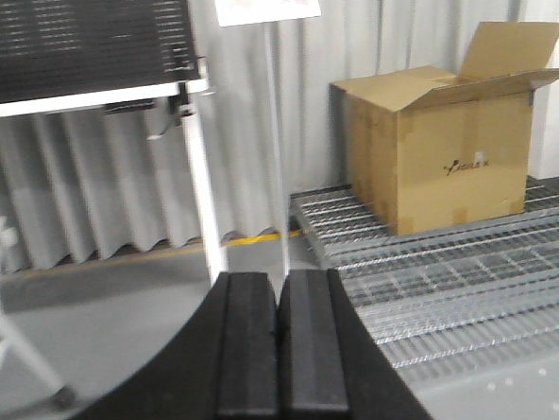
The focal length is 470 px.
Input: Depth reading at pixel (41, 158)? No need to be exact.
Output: Approximately 6 feet.
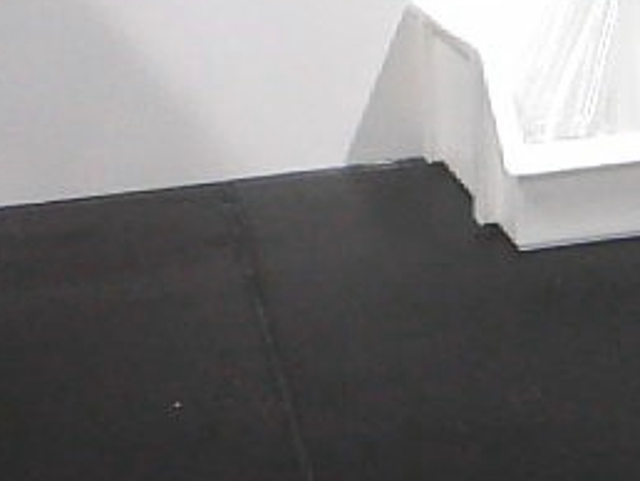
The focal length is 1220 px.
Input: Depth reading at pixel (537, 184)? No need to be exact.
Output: Approximately 2 feet.
